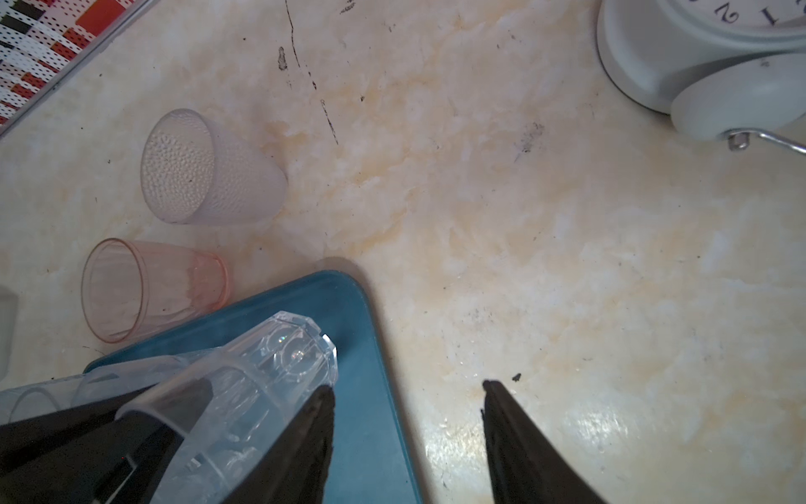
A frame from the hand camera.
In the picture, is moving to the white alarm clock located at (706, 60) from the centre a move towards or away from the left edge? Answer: away from
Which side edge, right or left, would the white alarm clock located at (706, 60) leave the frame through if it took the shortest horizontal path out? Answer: right
